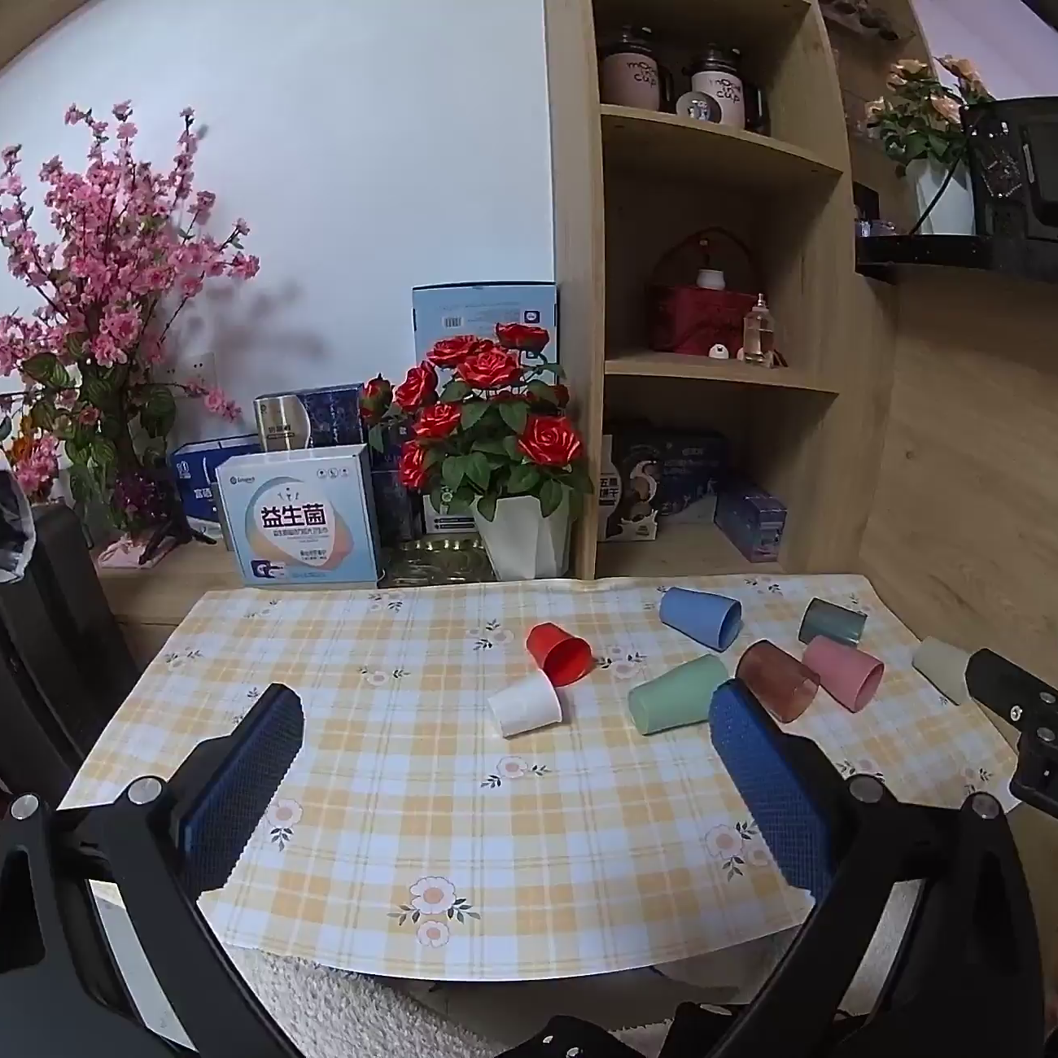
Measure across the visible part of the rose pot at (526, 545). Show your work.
Physical size ≈ 12.9 cm
Edges: (484, 543), (568, 532)
Apparent size = √((568 − 484)² + (543 − 532)²) = 85 px
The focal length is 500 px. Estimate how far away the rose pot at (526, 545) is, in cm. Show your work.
Depth = focal length × physical size ÷ apparent size = 500 × 12.9 ÷ 85 = 75.9 cm
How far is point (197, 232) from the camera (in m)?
0.784
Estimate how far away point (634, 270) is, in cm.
83.2
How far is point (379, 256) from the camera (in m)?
0.850
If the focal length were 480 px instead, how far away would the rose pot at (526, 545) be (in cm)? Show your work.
Depth = focal length × physical size ÷ apparent size = 480 × 12.9 ÷ 85 = 72.8 cm
